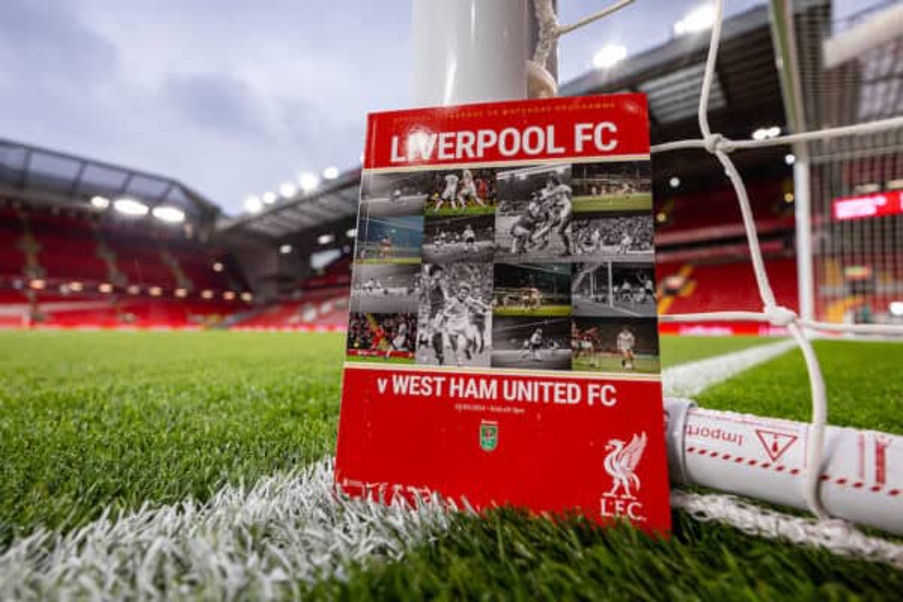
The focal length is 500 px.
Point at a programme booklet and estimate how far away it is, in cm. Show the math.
Pixel: (507, 313)
Edge pixels: (504, 103), (510, 503)
Apparent size = √((510 - 504)² + (503 - 103)²) = 400 px
Physical size ≈ 23.0 cm
Distance = focal length × physical size / apparent size = 500 × 23.0 / 400 = 28.8 cm
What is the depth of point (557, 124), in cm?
29.4
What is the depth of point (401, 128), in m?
0.314
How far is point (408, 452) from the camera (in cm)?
29.1
